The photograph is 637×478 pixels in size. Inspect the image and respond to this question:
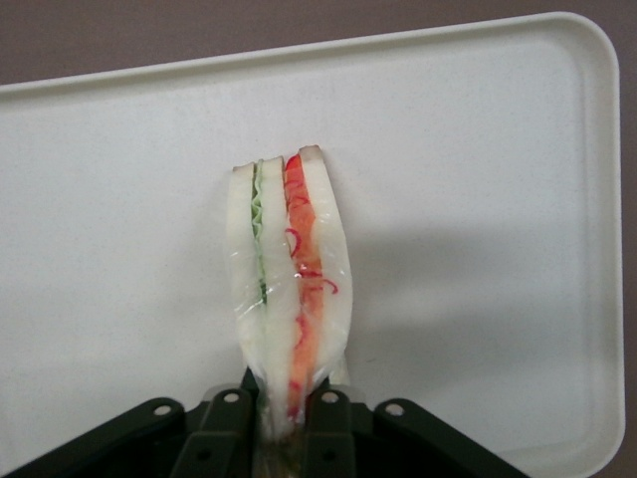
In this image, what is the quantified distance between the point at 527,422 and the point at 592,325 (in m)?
0.071

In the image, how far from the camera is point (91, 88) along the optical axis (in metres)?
0.199

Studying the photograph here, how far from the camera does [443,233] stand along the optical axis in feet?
0.712

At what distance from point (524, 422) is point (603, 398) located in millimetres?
51

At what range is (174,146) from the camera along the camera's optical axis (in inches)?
8.06

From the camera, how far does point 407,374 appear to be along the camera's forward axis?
9.00 inches

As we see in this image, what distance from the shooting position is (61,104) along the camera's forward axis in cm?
19.9

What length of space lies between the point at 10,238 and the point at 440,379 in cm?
25.5

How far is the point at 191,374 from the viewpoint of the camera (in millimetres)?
223

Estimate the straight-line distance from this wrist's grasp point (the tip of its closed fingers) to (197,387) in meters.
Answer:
0.091

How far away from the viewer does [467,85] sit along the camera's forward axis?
206 millimetres

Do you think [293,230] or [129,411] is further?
[293,230]

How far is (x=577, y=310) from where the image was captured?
0.227 m

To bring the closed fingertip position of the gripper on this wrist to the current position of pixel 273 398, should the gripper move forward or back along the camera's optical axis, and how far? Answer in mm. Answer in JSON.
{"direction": "back", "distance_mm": 39}

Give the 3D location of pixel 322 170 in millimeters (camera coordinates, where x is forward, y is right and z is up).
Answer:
(181, 1, 34)

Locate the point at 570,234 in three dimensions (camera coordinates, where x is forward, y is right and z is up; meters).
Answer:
(0.220, 0.143, 0.006)

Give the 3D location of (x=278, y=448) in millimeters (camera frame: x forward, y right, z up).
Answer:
(118, -13, -63)

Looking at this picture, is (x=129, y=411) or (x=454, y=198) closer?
(x=129, y=411)

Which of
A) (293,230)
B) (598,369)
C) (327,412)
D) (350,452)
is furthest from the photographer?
(598,369)

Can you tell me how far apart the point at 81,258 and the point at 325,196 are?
0.144 metres

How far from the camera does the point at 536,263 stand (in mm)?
222

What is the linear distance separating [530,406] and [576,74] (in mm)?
194

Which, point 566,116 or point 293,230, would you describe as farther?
point 566,116

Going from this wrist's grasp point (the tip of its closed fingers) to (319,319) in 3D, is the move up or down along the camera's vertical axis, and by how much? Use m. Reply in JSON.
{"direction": "up", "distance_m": 0.026}

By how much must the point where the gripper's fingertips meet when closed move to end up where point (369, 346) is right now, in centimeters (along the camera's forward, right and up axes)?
(6.2, 4.0, -0.7)

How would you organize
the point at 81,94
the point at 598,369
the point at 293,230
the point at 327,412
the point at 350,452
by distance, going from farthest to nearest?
the point at 598,369 → the point at 81,94 → the point at 293,230 → the point at 327,412 → the point at 350,452
